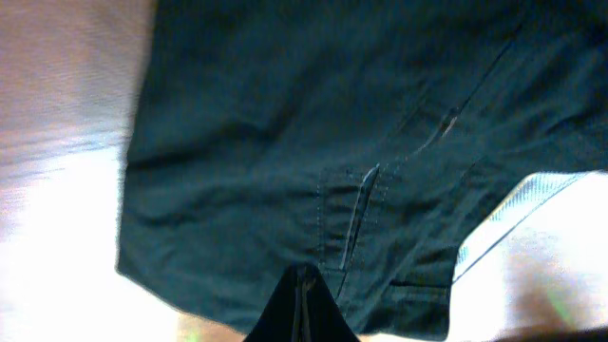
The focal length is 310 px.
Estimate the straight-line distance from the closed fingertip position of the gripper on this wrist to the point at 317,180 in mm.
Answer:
125

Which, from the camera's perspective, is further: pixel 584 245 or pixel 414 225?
pixel 584 245

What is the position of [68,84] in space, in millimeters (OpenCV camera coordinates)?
(-134, -50, 173)

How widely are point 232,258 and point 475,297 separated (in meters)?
0.252

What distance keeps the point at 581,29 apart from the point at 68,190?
337 millimetres

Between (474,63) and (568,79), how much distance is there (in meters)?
0.063

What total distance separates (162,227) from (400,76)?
0.193m

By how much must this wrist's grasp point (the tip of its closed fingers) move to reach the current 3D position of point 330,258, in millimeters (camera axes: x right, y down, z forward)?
(21, 36, 152)

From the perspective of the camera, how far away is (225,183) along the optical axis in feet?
0.690

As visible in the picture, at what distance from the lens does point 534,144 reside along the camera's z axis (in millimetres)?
214

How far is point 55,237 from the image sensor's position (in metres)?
0.230

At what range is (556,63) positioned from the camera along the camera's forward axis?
184 mm

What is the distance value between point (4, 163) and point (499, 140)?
0.325m

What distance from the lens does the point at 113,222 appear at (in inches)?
8.96

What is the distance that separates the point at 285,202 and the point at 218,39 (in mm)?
116

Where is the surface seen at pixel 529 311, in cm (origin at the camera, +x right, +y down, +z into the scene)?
(24.8, 15.4, 33.7)

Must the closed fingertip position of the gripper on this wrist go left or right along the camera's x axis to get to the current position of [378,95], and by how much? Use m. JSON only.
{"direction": "right", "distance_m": 0.046}

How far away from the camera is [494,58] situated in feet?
0.593

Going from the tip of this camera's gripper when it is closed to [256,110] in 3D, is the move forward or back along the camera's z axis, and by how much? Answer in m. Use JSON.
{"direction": "forward", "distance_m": 0.093}

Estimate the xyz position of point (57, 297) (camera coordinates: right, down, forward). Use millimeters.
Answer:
(-217, 110, 267)

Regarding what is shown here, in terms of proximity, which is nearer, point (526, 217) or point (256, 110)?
point (256, 110)

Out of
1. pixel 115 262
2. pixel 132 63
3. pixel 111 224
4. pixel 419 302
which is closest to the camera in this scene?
pixel 132 63

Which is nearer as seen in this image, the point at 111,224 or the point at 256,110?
the point at 256,110

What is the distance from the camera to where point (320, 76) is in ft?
0.590

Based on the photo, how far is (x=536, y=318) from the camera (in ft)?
1.139

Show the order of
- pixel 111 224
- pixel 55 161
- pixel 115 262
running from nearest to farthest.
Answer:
pixel 55 161 < pixel 111 224 < pixel 115 262

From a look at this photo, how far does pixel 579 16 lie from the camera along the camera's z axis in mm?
173
